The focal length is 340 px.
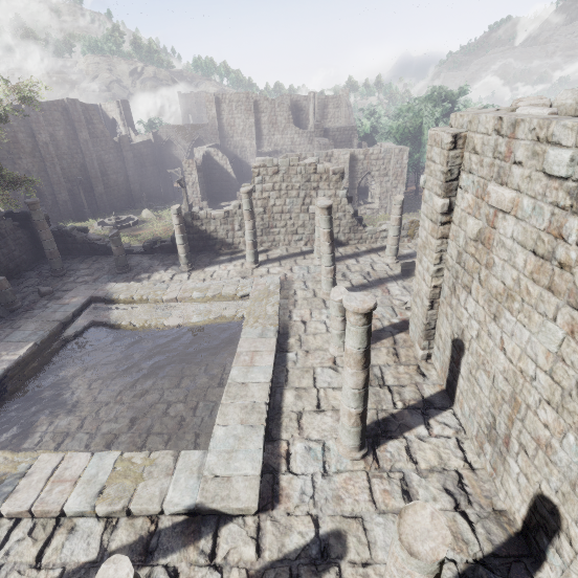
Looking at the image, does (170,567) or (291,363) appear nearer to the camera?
(170,567)

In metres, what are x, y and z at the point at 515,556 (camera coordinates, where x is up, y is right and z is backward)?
(-4.65, 3.96, -6.08)

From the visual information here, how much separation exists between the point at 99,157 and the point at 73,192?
17.4 ft

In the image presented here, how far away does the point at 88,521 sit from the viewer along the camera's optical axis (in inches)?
265

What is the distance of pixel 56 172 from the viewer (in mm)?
34886

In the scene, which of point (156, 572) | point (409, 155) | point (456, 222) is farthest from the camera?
point (409, 155)

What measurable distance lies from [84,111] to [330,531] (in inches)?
1777

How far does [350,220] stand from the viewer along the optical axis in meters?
18.6

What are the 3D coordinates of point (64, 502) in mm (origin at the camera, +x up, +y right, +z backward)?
(-4196, -4444, -6754)

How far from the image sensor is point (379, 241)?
63.3 ft

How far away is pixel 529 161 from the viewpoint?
557cm

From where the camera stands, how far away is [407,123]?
3575 cm

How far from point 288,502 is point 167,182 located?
4834 centimetres

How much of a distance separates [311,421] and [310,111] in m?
53.9

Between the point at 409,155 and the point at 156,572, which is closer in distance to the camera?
the point at 156,572

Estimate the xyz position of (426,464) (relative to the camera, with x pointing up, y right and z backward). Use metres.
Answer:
(-3.87, 3.05, -7.63)

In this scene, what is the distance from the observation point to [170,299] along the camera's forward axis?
569 inches

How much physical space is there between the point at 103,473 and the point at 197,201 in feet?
100

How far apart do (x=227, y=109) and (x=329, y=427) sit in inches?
1804

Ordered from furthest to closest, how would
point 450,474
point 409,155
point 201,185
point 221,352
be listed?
1. point 409,155
2. point 201,185
3. point 221,352
4. point 450,474

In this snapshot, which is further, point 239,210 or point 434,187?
point 239,210

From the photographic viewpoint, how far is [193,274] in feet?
55.4

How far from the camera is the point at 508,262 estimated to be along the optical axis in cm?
626
